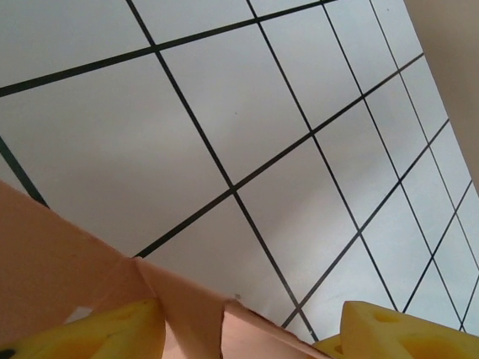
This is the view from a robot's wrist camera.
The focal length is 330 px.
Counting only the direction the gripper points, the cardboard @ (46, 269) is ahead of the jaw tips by 1.8 in.
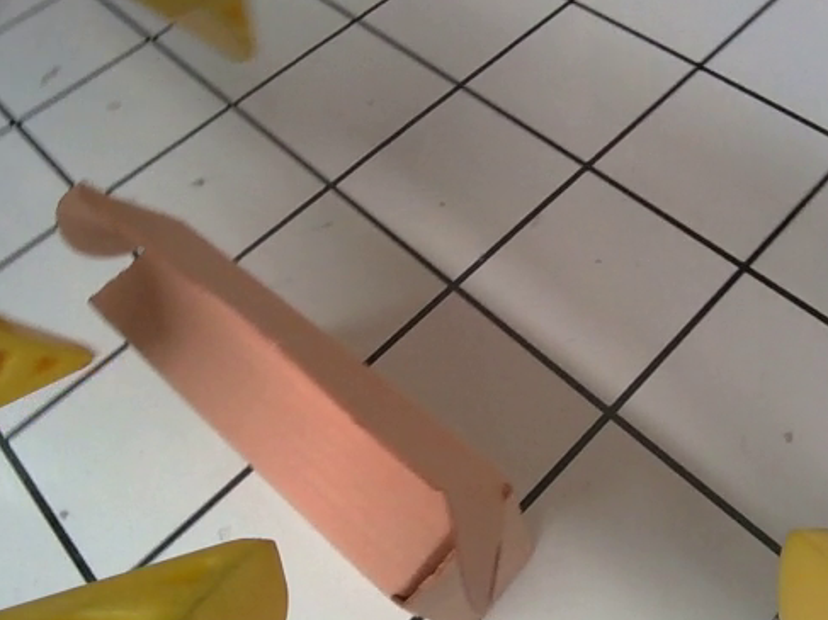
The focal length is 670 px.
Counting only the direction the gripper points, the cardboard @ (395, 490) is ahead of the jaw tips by 2.8 in.
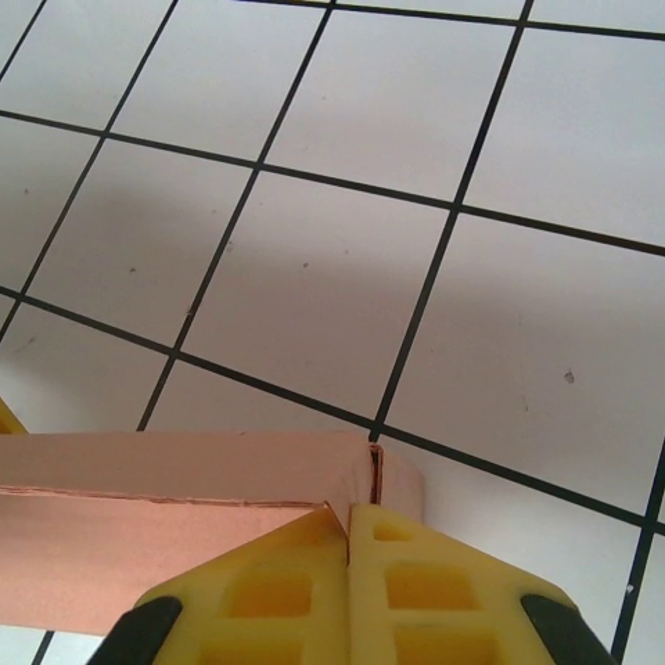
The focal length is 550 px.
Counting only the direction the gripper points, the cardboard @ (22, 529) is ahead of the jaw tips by 0.7 in.
